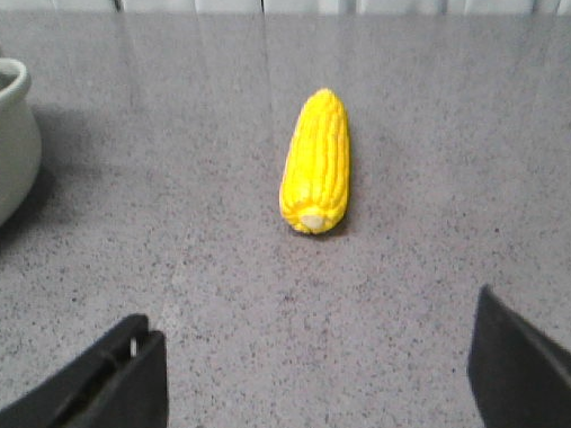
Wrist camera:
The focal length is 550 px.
What does the corn measure across? Reply in plain English.
The corn measures 5.1 cm across.

